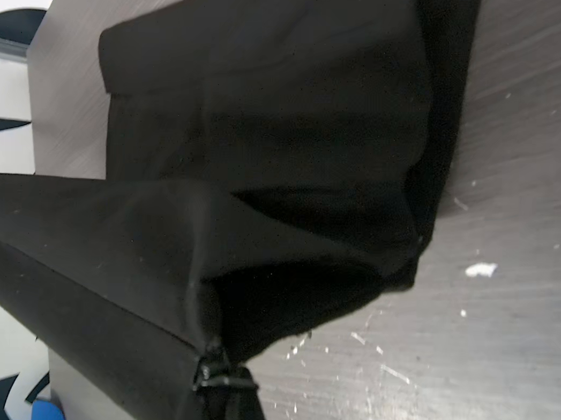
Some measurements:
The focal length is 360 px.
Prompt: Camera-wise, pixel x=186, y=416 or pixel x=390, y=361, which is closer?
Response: pixel x=186, y=416

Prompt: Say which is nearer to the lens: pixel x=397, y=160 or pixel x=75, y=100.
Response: pixel x=397, y=160

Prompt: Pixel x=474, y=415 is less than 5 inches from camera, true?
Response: no

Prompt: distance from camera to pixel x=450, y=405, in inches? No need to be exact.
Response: about 8 inches

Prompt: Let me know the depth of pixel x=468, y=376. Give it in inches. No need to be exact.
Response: about 8 inches

